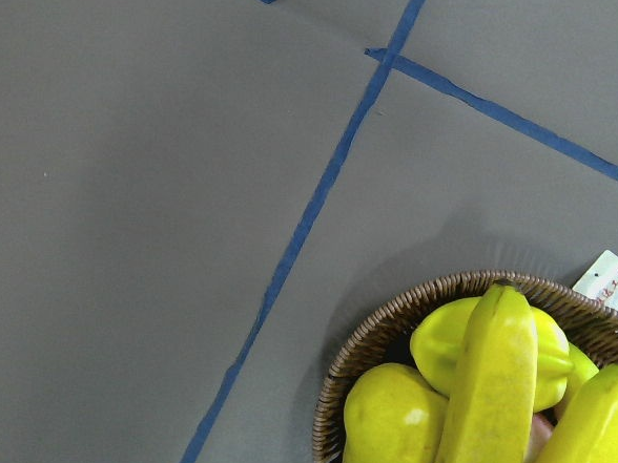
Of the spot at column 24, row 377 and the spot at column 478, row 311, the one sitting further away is the spot at column 24, row 377.
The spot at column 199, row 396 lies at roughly 36.8 centimeters from the camera.
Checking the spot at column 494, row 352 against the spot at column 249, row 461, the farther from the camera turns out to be the spot at column 249, row 461.
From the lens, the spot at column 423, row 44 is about 33.7 centimeters away.
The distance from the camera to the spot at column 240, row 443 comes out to 37.3 centimeters.
